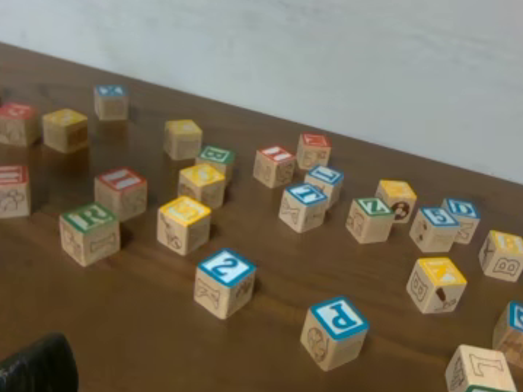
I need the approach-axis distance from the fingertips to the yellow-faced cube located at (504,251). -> approximately 27.9 cm
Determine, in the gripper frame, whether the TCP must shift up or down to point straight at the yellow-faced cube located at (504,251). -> down
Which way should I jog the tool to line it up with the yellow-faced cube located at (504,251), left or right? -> right
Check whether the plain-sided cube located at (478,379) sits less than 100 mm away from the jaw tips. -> no
